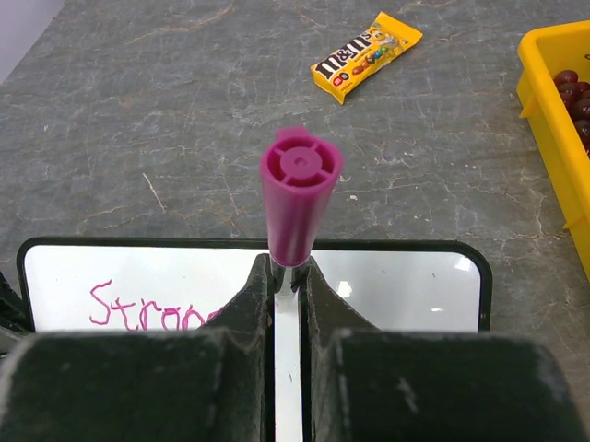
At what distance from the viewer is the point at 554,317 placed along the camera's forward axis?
11.34 inches

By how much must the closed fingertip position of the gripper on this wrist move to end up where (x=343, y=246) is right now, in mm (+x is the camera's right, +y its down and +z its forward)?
(29, -5, 46)

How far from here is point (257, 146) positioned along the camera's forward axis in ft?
1.381

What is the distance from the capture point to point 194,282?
22.0 centimetres

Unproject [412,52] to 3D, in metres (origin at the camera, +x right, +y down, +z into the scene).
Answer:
(0.146, -0.207, 0.438)

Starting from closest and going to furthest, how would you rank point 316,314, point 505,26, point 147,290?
point 316,314 → point 147,290 → point 505,26

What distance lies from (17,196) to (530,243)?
59.0cm

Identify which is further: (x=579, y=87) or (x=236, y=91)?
(x=236, y=91)

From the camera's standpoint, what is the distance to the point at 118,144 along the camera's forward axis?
18.42 inches

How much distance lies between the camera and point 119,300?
23.5cm

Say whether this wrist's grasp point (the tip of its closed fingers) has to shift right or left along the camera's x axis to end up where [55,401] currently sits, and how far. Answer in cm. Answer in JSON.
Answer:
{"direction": "left", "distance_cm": 1.8}

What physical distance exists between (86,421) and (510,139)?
42.3 cm

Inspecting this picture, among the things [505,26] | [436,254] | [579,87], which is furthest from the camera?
[505,26]

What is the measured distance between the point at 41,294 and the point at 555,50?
1.615 feet

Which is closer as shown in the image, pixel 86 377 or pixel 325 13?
pixel 86 377

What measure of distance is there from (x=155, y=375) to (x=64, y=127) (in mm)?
583

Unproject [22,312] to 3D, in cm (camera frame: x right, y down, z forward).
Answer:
(-19.9, 6.7, 26.2)

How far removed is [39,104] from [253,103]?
345 mm

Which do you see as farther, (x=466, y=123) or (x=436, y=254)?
(x=466, y=123)

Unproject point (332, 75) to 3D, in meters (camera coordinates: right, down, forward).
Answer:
(0.046, -0.172, 0.422)

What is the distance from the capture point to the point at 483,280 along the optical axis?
18.4cm

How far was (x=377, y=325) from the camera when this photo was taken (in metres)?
0.198

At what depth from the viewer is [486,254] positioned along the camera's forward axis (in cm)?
31.9

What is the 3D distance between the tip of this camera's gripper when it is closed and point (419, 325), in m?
0.091

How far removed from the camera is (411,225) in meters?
0.344

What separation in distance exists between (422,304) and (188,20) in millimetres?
559

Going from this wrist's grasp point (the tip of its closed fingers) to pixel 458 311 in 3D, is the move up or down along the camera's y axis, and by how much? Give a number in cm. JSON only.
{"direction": "down", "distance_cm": 2.9}
